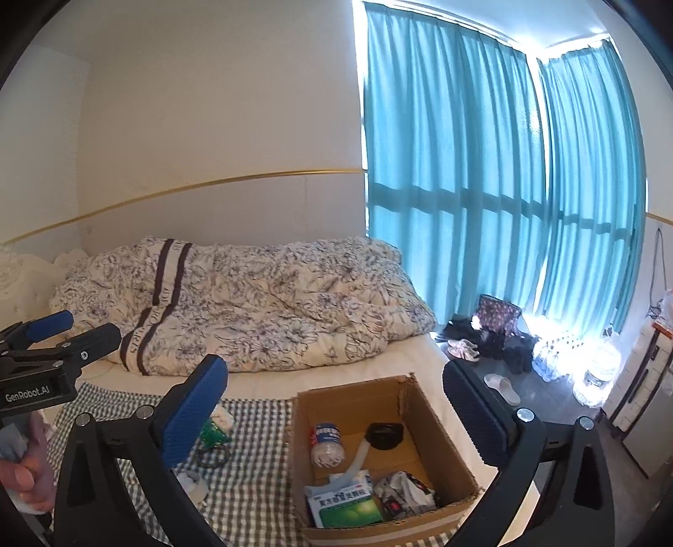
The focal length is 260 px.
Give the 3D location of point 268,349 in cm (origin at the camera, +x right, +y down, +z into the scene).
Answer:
(-19.5, 19.0, 71.4)

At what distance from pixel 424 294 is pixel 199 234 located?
1475mm

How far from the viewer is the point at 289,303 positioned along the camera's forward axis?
0.896 meters

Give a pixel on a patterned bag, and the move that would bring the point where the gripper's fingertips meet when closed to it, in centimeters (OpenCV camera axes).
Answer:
[499,314], offset (125.7, 20.4, 158.9)

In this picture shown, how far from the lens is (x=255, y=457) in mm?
440

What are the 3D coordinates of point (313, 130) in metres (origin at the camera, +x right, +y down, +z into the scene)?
(-0.119, -0.825, 1.231)

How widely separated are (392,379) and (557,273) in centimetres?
209.8

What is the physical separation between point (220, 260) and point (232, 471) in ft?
3.014

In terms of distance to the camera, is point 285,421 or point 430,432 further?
point 285,421

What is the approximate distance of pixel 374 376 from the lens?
671 millimetres

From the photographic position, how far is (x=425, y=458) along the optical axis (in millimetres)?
382

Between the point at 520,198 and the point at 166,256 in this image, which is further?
the point at 520,198

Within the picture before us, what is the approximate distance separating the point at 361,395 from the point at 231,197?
4.072 feet

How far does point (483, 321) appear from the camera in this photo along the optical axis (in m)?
1.765

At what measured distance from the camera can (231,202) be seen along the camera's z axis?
1.299 metres

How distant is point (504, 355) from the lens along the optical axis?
1477 mm

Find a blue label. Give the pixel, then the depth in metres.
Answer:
[327,442], 0.417 metres

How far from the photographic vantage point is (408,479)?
0.975 ft

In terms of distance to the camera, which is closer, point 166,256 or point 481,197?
point 166,256
